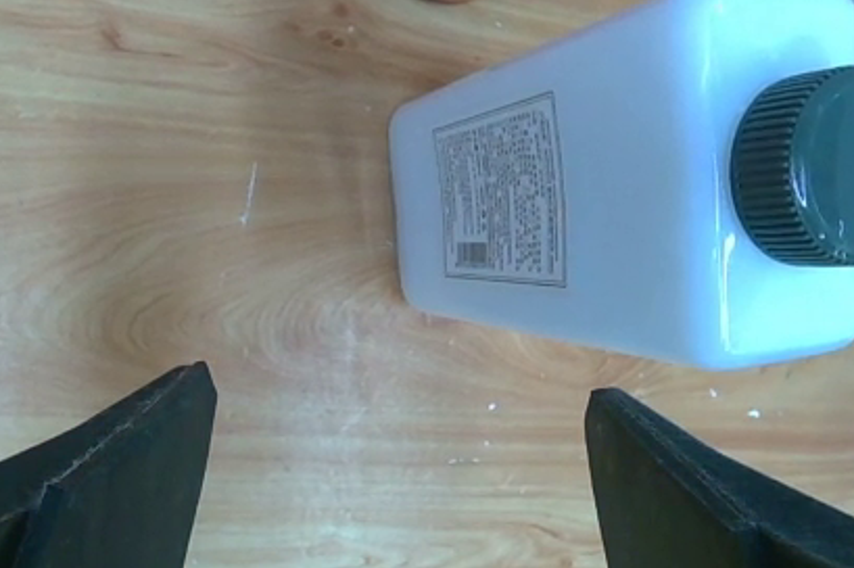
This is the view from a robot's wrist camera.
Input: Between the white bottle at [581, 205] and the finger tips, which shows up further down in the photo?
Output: the finger tips
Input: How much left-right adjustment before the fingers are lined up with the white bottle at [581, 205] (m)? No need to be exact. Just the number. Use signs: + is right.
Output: 0.04
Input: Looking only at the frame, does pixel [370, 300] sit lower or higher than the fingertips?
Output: higher
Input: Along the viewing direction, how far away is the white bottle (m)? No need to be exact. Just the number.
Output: 0.19
